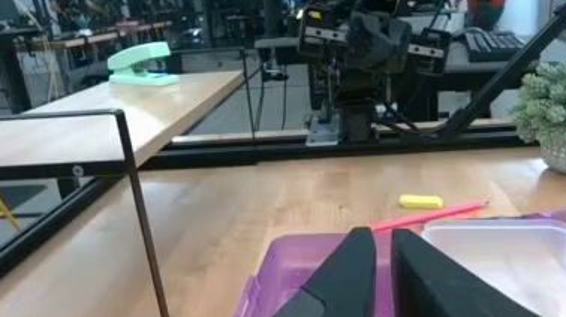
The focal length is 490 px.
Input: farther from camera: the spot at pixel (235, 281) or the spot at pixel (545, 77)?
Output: the spot at pixel (545, 77)
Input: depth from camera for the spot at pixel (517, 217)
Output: 0.490 metres
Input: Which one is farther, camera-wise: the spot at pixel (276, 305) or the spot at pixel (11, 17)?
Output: the spot at pixel (11, 17)
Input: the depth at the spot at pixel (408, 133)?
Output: 0.752 metres
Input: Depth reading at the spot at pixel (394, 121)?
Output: 0.776 metres
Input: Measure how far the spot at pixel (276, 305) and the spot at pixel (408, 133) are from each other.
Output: 0.438 metres
